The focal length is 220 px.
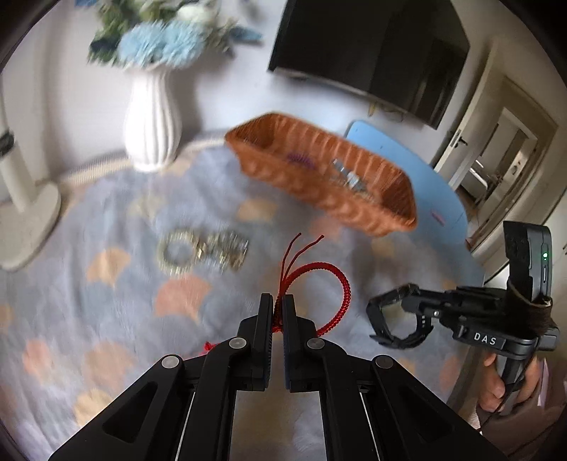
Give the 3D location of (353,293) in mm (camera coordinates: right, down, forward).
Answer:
(83, 58, 231)

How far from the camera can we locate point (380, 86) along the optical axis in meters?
0.389

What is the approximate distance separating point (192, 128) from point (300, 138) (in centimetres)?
21.3

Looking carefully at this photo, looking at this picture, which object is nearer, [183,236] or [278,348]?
[278,348]

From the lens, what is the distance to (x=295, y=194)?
0.312 m

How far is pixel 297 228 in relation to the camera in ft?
0.909

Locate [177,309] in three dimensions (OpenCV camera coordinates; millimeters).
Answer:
(-91, 61, 176)

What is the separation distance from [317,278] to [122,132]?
0.393m

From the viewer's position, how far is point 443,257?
0.330m

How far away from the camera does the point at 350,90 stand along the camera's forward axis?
1.191 ft

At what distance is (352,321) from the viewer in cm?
20.8

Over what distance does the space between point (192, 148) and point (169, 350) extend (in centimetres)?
32.0

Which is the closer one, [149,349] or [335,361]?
[335,361]

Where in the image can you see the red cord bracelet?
(333, 287)

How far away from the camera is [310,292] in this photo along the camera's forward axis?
0.728ft

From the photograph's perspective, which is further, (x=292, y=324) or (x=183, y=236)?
(x=183, y=236)

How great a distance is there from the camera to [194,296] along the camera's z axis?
188 millimetres

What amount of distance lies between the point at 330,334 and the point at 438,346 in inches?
6.49
